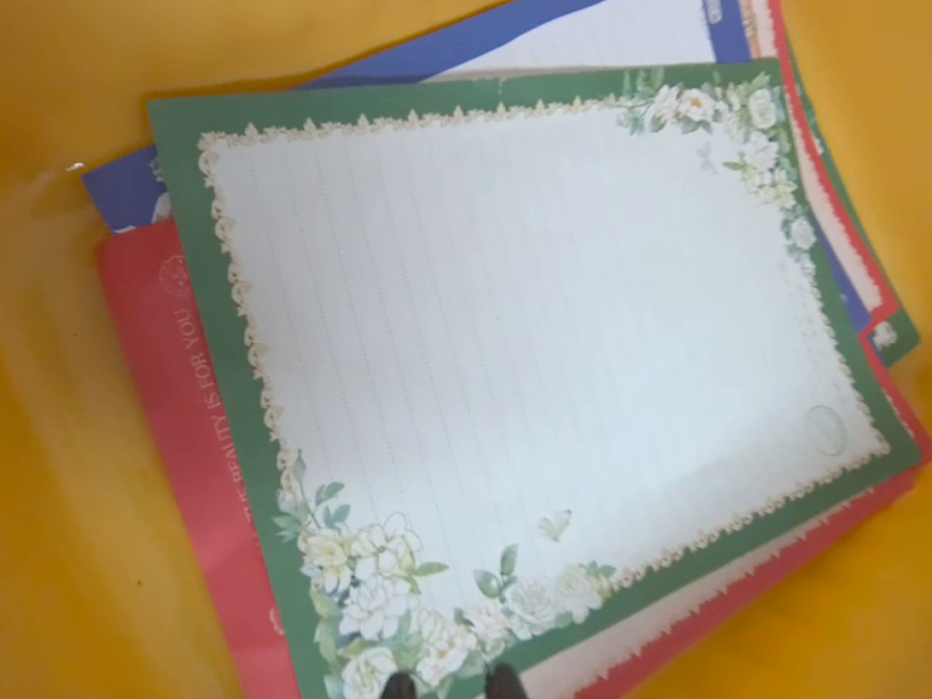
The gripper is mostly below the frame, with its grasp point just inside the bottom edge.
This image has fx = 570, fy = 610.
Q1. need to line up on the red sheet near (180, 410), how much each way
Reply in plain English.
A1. The planar move that aligns the end effector with the red sheet near (180, 410) is 2.7 in to the left and 0.6 in up.

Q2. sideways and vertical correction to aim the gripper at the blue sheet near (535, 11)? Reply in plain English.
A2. In the plane normal to the approach direction, the tool must move to align with the blue sheet near (535, 11) by 1.1 in to the right and 3.9 in up.

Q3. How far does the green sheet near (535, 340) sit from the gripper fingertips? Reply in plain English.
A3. From the fingertips, the distance to the green sheet near (535, 340) comes to 4.2 in.

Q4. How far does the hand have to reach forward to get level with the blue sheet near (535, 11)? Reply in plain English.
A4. The forward offset of the blue sheet near (535, 11) from the gripper's fingertips along the tool axis is 6.0 in.

